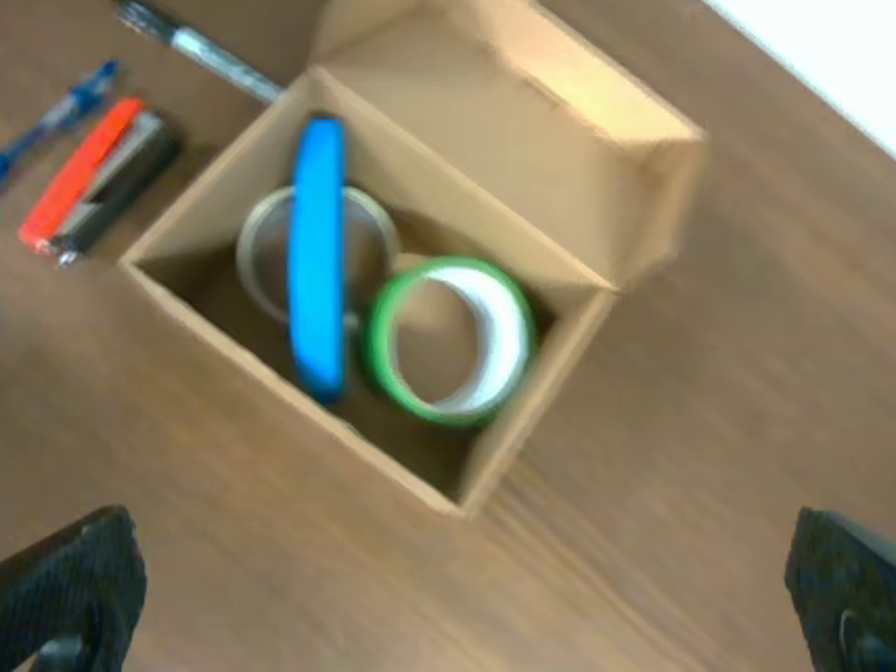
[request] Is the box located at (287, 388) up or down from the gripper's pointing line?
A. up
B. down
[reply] B.
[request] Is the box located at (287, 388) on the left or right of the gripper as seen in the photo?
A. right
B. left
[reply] B.
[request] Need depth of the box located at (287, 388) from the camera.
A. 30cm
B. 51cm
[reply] A.
